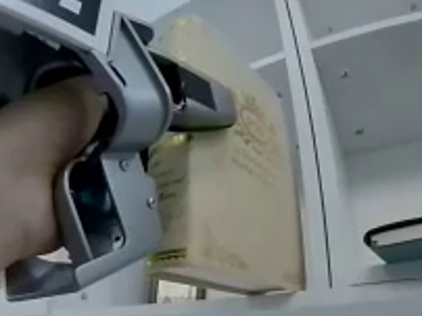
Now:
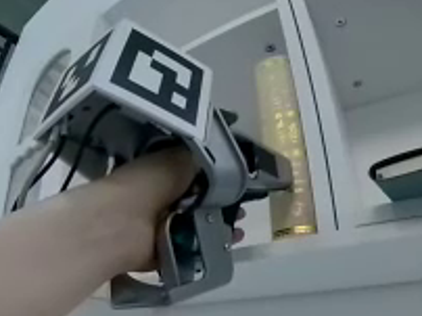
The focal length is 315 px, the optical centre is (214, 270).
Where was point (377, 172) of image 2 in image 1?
[371, 238]
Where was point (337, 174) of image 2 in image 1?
[334, 233]
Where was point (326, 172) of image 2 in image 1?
[323, 230]
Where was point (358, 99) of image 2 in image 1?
[359, 146]
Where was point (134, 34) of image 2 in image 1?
moved
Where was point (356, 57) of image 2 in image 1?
[359, 107]
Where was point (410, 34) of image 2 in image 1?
[414, 87]
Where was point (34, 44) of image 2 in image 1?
hidden
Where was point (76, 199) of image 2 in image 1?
moved
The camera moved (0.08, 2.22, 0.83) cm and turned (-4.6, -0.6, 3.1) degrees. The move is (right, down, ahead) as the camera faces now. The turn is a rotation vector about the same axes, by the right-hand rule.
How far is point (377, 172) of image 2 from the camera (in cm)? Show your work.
In image 1: (371, 238)
Lens distortion: too large to triangulate
Depth by eye ≈ 20.1 cm
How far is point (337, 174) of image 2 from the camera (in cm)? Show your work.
In image 1: (334, 233)
Lens distortion: too large to triangulate
Depth by eye ≈ 25.7 cm
